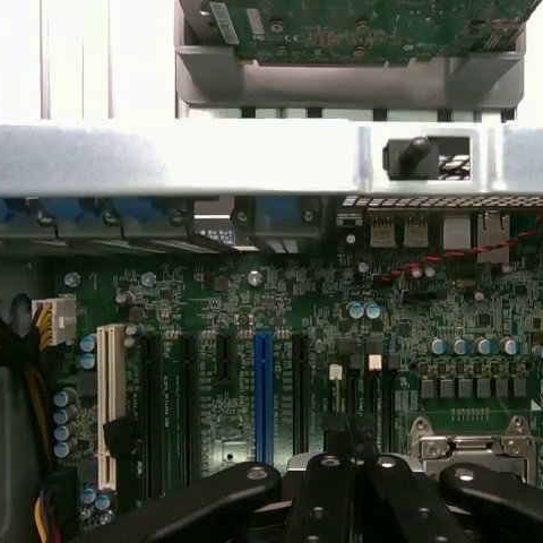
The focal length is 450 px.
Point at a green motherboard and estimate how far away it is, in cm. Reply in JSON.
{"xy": [272, 31], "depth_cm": 21.5}
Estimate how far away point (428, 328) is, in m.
0.251
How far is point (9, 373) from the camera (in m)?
0.208
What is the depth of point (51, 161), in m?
0.096
